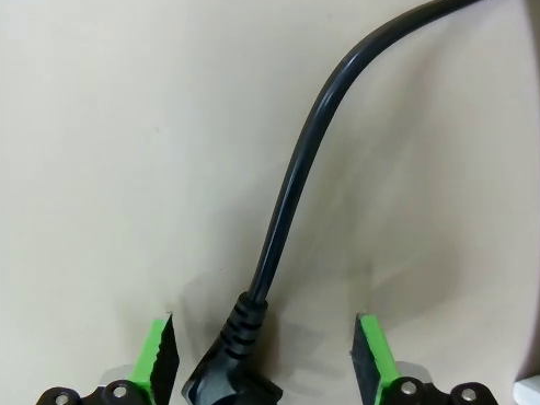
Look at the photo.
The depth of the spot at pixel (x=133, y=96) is 138mm.
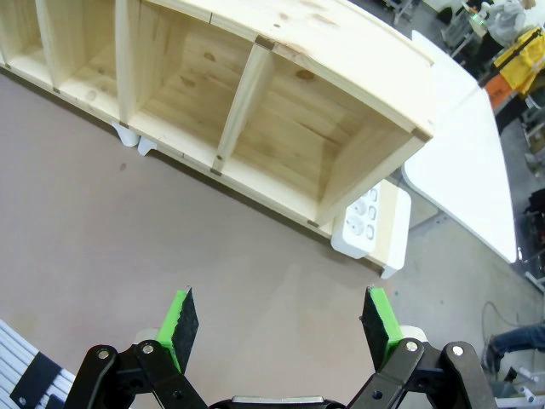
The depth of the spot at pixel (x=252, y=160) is 534mm.
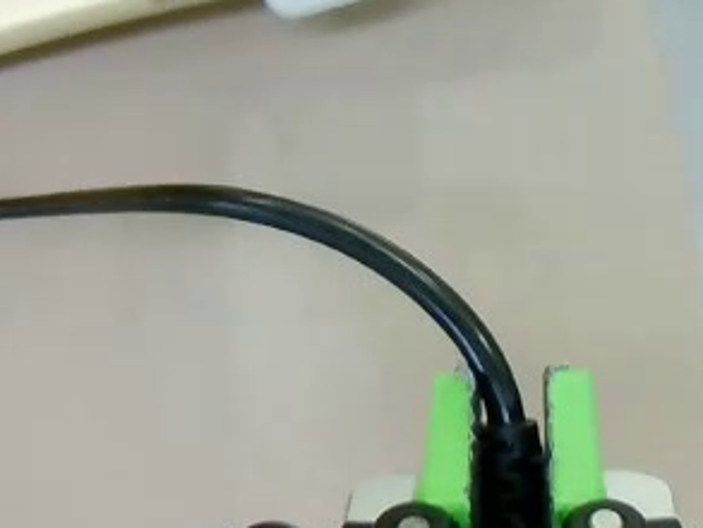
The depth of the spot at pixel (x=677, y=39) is 1294mm.
